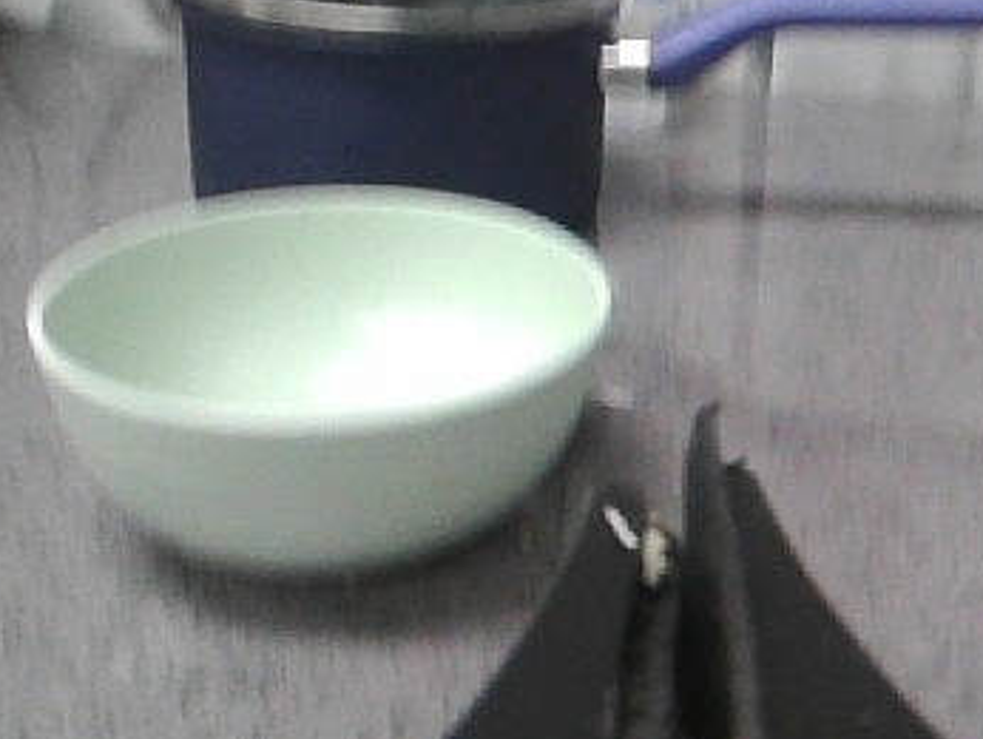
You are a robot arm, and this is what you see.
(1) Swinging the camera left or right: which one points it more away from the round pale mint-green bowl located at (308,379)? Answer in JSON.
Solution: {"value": "right"}
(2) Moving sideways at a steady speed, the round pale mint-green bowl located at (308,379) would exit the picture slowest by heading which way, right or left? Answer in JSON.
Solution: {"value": "right"}
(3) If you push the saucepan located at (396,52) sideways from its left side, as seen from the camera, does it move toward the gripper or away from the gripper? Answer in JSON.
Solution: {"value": "toward the gripper"}
